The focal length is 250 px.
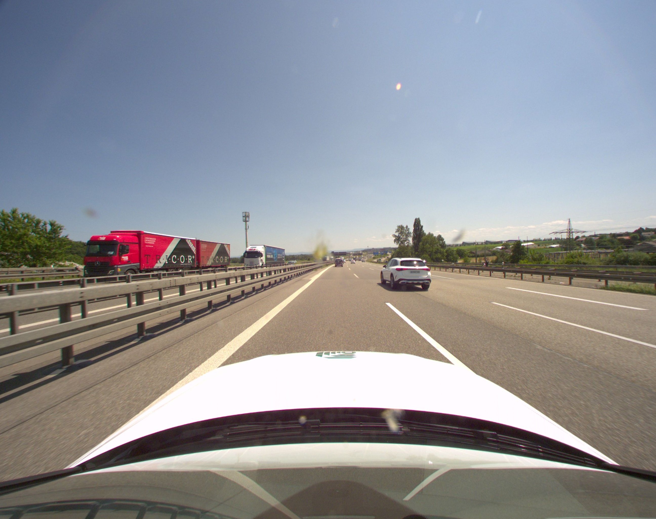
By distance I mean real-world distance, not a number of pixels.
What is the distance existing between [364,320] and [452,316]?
2.35 meters

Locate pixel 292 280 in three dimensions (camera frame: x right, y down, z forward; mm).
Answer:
(-3039, 1668, 18568)

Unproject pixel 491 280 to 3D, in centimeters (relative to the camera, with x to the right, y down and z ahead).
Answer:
(1140, 160, 1756)

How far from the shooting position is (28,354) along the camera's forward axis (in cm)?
279

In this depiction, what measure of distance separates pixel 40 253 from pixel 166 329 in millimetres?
42285

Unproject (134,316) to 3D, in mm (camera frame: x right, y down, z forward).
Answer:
(-3512, 1022, 4346)

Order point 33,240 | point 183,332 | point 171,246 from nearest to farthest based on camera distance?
point 183,332 → point 171,246 → point 33,240

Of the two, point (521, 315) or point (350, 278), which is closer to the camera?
point (521, 315)

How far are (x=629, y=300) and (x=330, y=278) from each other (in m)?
16.1

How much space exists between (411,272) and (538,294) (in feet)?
18.1

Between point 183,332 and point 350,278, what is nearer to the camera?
point 183,332

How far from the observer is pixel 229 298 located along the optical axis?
8978 mm

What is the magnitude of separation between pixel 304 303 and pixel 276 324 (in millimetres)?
2739

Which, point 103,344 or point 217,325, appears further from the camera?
point 217,325

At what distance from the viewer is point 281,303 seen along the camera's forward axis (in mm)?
8552

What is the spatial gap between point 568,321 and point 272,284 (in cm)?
1347

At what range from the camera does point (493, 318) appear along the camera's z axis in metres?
6.17

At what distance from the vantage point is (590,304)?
830 centimetres

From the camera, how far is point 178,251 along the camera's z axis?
989 inches

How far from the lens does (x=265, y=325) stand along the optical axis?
582 cm

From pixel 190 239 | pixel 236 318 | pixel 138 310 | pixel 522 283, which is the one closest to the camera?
pixel 138 310

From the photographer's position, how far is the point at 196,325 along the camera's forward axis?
5922 mm

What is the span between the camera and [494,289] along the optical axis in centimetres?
1228
